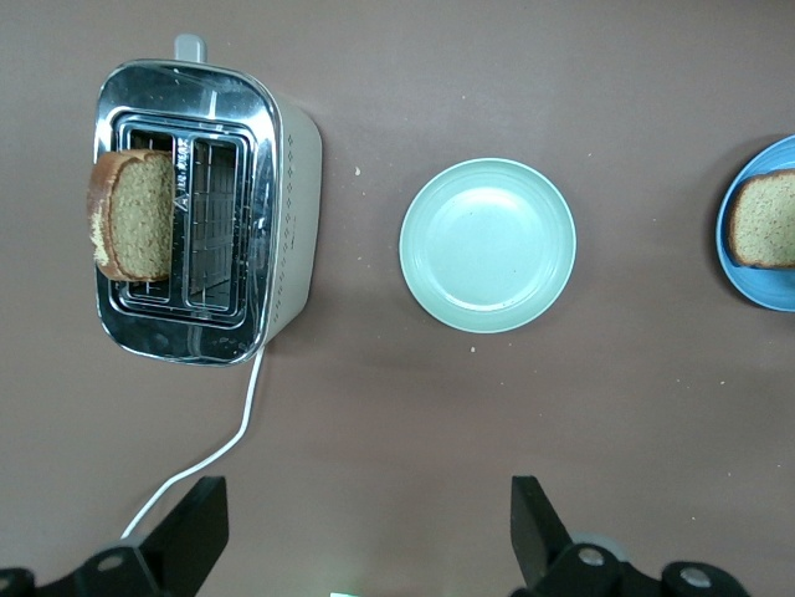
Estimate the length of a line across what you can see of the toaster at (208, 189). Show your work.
True span ≈ 24.3 cm
Edge pixels: (208, 65), (208, 363)
Span in pixels = 363 − 65 = 298 px
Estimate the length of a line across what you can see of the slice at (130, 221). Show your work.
True span ≈ 9.9 cm
Edge pixels: (130, 151), (130, 280)
Span in pixels = 280 − 151 = 129 px
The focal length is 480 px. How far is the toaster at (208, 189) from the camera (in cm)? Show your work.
Depth = focal length × true span / span in pixels = 480 × 24.3 / 298 = 39.1 cm
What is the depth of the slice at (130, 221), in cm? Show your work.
Depth = focal length × true span / span in pixels = 480 × 9.9 / 129 = 36.8 cm
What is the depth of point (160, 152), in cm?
39.3
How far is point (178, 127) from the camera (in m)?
0.38
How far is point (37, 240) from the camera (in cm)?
58.9
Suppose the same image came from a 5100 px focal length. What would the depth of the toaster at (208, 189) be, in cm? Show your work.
Depth = focal length × true span / span in pixels = 5100 × 24.3 / 298 = 415.9 cm
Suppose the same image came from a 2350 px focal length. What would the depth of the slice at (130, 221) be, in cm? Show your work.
Depth = focal length × true span / span in pixels = 2350 × 9.9 / 129 = 180.3 cm
